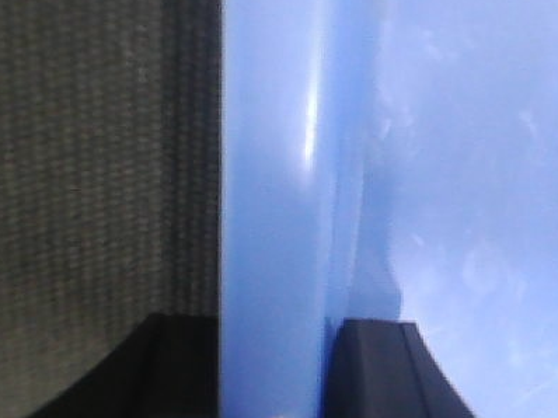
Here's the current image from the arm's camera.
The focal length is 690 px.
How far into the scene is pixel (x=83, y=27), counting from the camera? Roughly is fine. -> Approx. 0.12 meters.
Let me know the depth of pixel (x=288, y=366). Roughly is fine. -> Approx. 0.09 meters.
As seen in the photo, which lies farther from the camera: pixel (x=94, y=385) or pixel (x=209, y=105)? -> Pixel (x=209, y=105).
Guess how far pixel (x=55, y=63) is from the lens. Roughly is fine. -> Approx. 0.12 meters.
